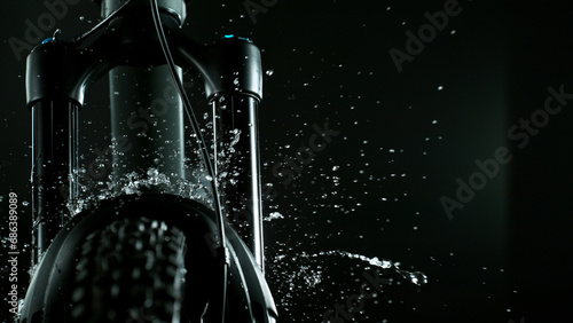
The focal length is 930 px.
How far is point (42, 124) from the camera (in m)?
0.689
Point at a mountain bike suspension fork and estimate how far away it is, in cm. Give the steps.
Pixel: (238, 136)
Edges: (232, 36), (261, 267)
Size in pixels = √((261 − 232)² + (267 − 36)²) = 233 px
Real size ≈ 17.3 cm
Depth = focal length × real size ÷ size in pixels = 930 × 17.3 ÷ 233 = 69.1 cm
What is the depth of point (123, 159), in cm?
69.7
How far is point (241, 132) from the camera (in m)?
0.689
